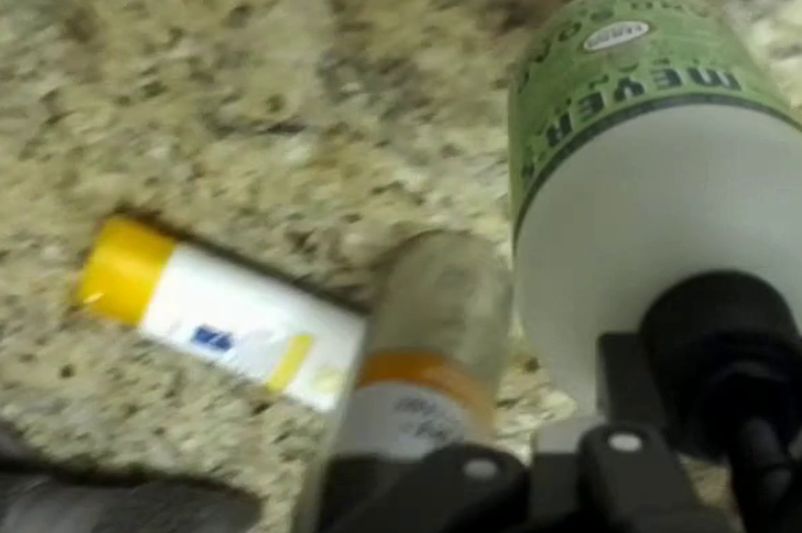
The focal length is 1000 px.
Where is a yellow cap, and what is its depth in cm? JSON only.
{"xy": [131, 249], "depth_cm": 36.5}
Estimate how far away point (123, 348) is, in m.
0.42
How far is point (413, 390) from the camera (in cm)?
29.6
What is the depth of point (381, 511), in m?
0.11
